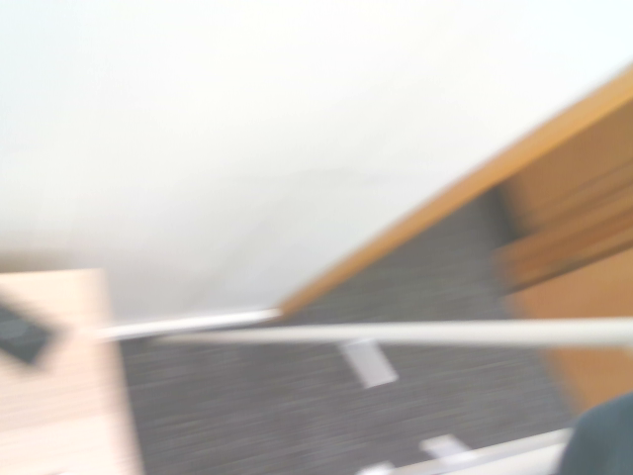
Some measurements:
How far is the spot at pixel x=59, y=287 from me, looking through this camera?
Approx. 0.69 meters.
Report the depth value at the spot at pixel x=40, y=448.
Approx. 0.63 meters.
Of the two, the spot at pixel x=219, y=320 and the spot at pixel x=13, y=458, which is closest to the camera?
The spot at pixel x=13, y=458.
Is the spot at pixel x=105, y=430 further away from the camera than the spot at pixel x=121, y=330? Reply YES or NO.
NO.
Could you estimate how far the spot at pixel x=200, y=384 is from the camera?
Approx. 1.36 meters.
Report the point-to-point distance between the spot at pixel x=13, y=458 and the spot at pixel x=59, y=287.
Approx. 0.19 meters.
